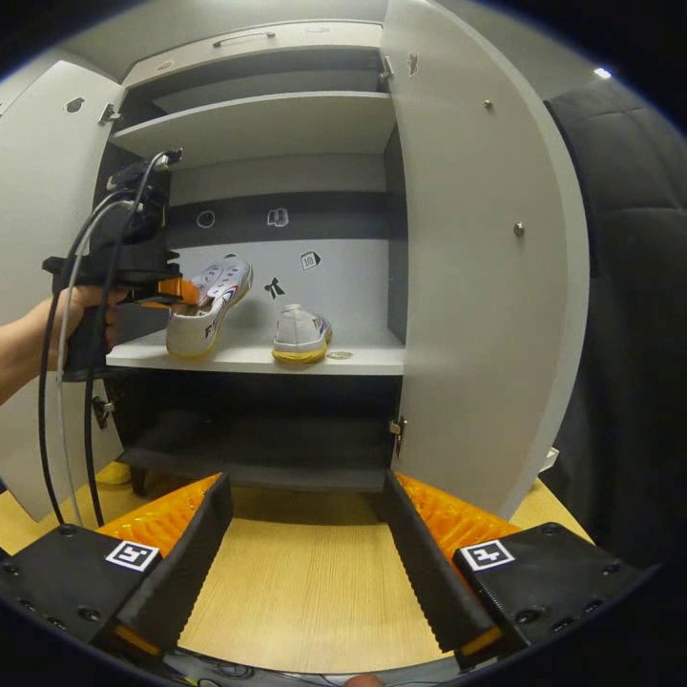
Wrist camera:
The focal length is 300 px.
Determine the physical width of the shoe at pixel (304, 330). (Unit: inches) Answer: From the image, the width of the shoe at pixel (304, 330) is estimated at 2.7 in.
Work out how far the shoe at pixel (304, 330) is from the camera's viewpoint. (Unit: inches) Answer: From where the picture was taken, the shoe at pixel (304, 330) is about 14.5 in away.
